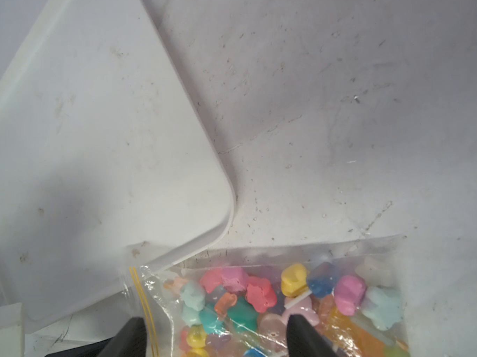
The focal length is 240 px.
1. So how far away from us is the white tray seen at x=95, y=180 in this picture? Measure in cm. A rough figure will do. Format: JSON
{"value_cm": 25}
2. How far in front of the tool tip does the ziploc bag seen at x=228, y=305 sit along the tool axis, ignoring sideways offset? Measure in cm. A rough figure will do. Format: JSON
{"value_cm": 7}
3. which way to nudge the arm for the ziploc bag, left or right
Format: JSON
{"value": "right"}
